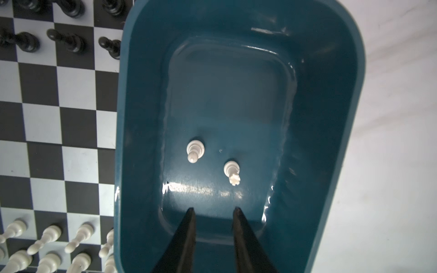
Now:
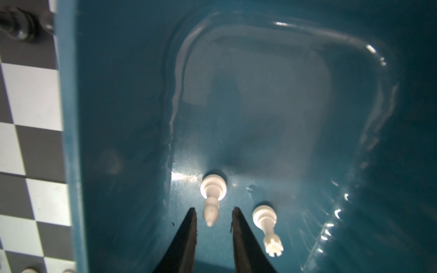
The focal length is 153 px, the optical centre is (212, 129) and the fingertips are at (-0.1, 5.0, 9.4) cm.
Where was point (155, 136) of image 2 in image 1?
[156, 111]
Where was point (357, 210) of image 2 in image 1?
[288, 156]
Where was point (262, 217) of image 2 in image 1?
[229, 167]
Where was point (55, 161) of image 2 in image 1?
[85, 132]
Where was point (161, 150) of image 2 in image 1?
[160, 123]
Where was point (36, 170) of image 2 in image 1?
[70, 140]
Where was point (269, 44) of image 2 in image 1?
[225, 54]
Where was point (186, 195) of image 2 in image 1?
[176, 157]
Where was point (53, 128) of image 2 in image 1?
[88, 108]
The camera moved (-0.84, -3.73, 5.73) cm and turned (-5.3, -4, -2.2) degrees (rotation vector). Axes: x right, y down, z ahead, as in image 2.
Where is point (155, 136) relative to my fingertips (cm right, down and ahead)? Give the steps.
Match in image 1: (156, 111)
Lens distortion: small
Corrected for the turn = (156, 111) rotated by (5.3, 4, 2.2) degrees = (168, 95)
Shift in y = 95 - 136 = -41 px
Pixels from centre = 95 - 129 = -34 px
Depth = (focal length × move down - pixels from centre × move ahead) / shift = (153 × (-3.73) - (-34) × 5.73) / (-41) = (-570.69 - (-194.82)) / (-41) = -375.87 / (-41) = 9.2 cm
Right of the camera = (x - centre x) × depth / focal length = (155 - 212) × 9.2 / 153 = -3.4 cm
Down from the camera = (y - centre y) × depth / focal length = (136 - 129) × 9.2 / 153 = 0.4 cm
Offset = (right, down, depth) - fingertips = (-3.4, 0.4, 9.2) - (-0.1, 5.0, 9.4) = (-3.3, -4.6, -0.2) cm
Between the fingers? no
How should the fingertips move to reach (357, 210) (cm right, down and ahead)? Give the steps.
Match in image 1: (288, 156)
Lens distortion: small
Corrected for the turn = (288, 156) rotated by (5.3, 4, 2.2) degrees = (300, 146)
Shift in y = 146 - 210 = -64 px
Pixels from centre = 146 - 129 = 17 px
Depth = (focal length × move down - pixels from centre × move ahead) / shift = (153 × (-3.73) - 17 × 5.73) / (-64) = (-570.69 - 97.41) / (-64) = -668.1 / (-64) = 10.4 cm
Right of the camera ≈ 9.9 cm
Down from the camera ≈ 5.2 cm
Offset = (right, down, depth) - fingertips = (9.9, 5.2, 10.4) - (-0.1, 5.0, 9.4) = (10.0, 0.2, 1.0) cm
Between the fingers? no
